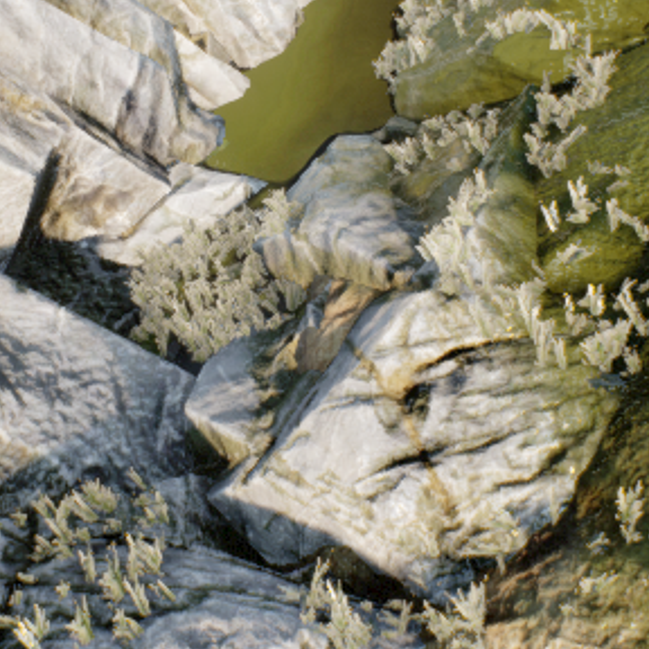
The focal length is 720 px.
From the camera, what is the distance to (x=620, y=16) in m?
7.09

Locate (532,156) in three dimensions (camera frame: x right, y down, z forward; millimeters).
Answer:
(1765, -1477, 6271)

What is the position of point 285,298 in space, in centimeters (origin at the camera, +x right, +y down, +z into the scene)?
(-45, -32, 773)

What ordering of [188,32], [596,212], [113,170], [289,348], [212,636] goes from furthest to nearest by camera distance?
[188,32], [113,170], [289,348], [596,212], [212,636]

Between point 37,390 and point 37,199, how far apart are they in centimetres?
244

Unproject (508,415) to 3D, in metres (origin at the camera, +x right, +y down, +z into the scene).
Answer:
(1.18, 0.55, 5.14)

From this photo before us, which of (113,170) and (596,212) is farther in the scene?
(113,170)

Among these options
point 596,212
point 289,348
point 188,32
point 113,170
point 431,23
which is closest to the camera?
point 596,212

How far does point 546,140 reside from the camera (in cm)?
658

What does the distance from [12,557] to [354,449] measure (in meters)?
2.40

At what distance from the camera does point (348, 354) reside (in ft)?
19.2

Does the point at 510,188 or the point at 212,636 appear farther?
the point at 510,188

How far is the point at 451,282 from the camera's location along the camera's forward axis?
543cm

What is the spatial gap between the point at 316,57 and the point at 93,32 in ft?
12.7

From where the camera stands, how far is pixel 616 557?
14.7ft

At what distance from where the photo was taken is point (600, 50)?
7046 millimetres

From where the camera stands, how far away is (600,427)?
16.4ft

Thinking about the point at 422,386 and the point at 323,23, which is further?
the point at 323,23

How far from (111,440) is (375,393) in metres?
2.45

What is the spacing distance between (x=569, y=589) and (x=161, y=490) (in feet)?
9.60

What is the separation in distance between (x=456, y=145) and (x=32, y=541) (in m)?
5.17

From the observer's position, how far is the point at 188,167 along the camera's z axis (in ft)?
30.4

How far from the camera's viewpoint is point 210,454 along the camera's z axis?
6378 millimetres
